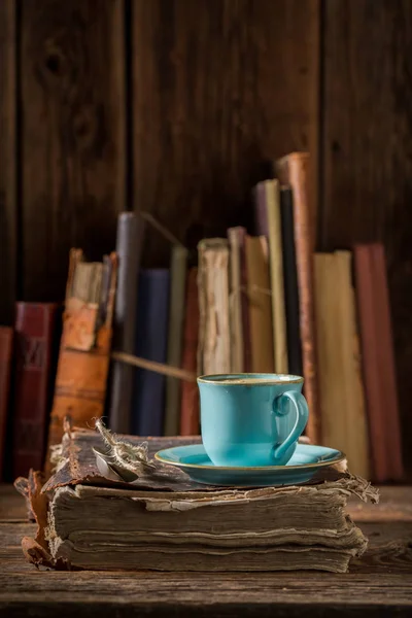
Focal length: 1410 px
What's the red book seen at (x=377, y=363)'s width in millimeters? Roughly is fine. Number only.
32

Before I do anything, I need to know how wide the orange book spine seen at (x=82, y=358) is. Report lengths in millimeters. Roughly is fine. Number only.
47

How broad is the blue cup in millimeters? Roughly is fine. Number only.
77

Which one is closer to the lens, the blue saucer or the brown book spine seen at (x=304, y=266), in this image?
blue saucer

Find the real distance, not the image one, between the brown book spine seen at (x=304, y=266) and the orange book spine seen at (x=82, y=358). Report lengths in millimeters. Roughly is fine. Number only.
237

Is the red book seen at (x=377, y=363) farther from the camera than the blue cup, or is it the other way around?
red book

